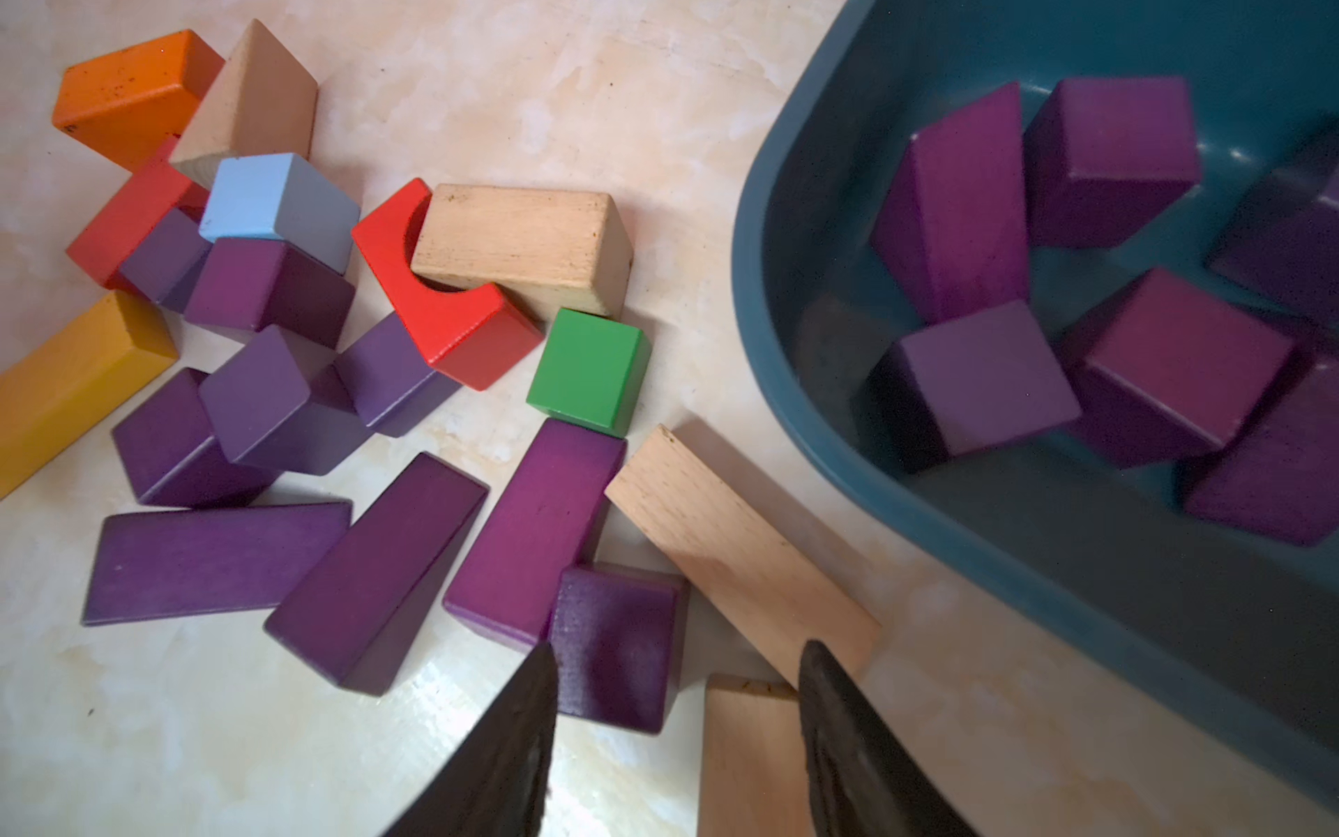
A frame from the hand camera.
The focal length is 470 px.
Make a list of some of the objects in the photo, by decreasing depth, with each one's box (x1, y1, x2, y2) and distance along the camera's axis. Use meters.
1. orange wooden block: [52, 30, 224, 172], 0.184 m
2. natural wooden block: [170, 20, 317, 188], 0.182 m
3. light blue block: [199, 153, 361, 274], 0.158 m
4. purple wooden block: [185, 239, 355, 349], 0.150 m
5. purple wooden block: [335, 312, 461, 437], 0.150 m
6. green wooden block: [527, 309, 651, 437], 0.141 m
7. purple wooden block: [82, 501, 352, 626], 0.139 m
8. orange wooden block: [352, 179, 542, 390], 0.138 m
9. purple wooden block: [112, 368, 280, 508], 0.138 m
10. natural wooden block: [411, 184, 633, 320], 0.137 m
11. purple wooden block: [199, 326, 371, 476], 0.136 m
12. purple wooden block: [443, 419, 626, 649], 0.133 m
13. purple wooden block: [264, 453, 487, 695], 0.129 m
14. purple wooden block: [871, 82, 1029, 324], 0.123 m
15. natural wooden block: [605, 425, 881, 684], 0.120 m
16. purple wooden block: [1024, 77, 1202, 248], 0.117 m
17. purple wooden block: [549, 564, 690, 734], 0.109 m
18. purple wooden block: [1058, 269, 1292, 468], 0.103 m

